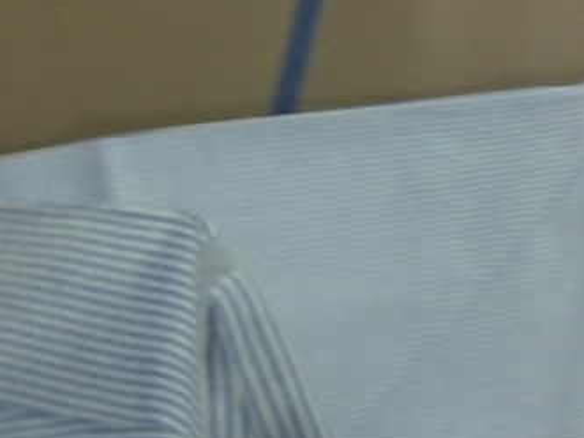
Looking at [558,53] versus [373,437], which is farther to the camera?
[558,53]

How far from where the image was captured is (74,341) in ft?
0.66

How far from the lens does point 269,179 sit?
0.982ft

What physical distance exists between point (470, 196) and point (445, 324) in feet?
0.17

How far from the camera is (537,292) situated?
0.34 m

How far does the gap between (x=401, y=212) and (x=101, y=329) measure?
15.0cm

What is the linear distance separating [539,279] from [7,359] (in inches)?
8.70

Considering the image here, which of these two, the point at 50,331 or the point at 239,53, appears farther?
the point at 239,53

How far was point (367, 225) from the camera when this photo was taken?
0.31 meters

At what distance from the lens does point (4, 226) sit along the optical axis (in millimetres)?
212

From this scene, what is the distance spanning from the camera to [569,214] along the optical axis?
348mm

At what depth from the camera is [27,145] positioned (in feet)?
0.92

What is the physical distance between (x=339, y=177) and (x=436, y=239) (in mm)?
47

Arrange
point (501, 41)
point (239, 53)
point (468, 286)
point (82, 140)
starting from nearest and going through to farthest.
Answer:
point (82, 140) < point (239, 53) < point (468, 286) < point (501, 41)

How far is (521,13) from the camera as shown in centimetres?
35.5

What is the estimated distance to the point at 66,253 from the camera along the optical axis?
20.5cm

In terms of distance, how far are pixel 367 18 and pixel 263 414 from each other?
0.18 metres

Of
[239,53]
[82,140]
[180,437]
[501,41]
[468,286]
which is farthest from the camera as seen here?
[501,41]

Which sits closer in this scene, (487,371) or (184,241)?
(184,241)

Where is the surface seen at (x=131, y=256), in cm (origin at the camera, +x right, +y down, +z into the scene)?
(-3.9, 0.9, 20.1)

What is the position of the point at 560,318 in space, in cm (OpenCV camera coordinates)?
(11.2, 4.2, 34.5)

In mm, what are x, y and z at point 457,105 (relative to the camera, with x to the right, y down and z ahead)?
(67, -46, 330)

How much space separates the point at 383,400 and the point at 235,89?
130mm
